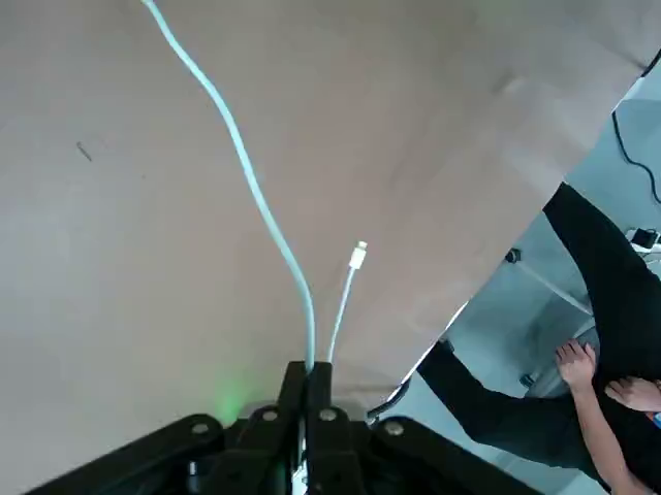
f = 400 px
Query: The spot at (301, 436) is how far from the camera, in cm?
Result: 12.7 cm
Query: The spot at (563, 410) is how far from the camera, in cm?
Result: 119.2 cm
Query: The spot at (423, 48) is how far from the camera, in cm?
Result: 41.8 cm
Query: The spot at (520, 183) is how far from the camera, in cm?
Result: 51.4 cm
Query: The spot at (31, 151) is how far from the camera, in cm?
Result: 38.7 cm
